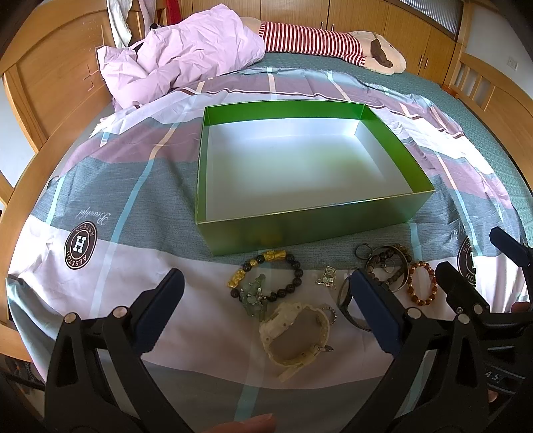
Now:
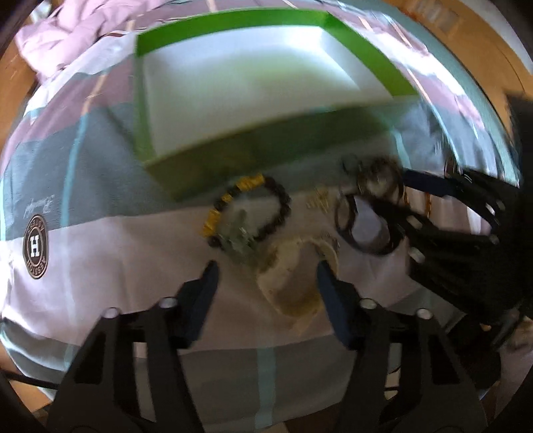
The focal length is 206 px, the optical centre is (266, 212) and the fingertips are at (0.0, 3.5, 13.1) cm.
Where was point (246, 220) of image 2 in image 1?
[263, 283]
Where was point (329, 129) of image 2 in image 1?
[350, 218]
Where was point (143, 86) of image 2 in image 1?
[205, 154]
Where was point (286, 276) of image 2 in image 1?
[281, 329]
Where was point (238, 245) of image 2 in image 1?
[252, 300]
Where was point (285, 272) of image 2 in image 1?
[282, 326]
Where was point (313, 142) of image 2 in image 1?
[335, 227]
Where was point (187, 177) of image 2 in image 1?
[226, 239]
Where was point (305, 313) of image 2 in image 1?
[292, 365]
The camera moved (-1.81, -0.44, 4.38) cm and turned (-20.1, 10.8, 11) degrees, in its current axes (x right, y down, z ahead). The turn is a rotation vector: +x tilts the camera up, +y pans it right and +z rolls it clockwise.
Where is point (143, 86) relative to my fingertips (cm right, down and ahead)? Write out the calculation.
Match in image 1: (205, 154)
Lens distortion: too large to triangulate
Depth by eye ~ 13.9 cm
Right of the camera ~ -11.4 cm
Down from the camera ~ -11.7 cm
From the fingertips = (right, down, depth) - fingertips = (-11.4, -11.7, 13.9) - (0.0, 3.5, 13.1) = (-11.4, -15.2, 0.8) cm
Would closing now pinch that exact spot? no
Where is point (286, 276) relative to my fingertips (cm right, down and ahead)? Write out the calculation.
Match in image 1: (281, 329)
Lens distortion: too large to triangulate
Depth by eye ~ 13.4 cm
Right of the camera ~ 1.4 cm
Down from the camera ~ 4.4 cm
From the fingertips = (right, down, depth) - fingertips = (1.4, 4.4, 13.4) - (0.0, 3.5, 13.1) = (1.4, 0.9, 0.3) cm
Would closing now pinch that exact spot? yes
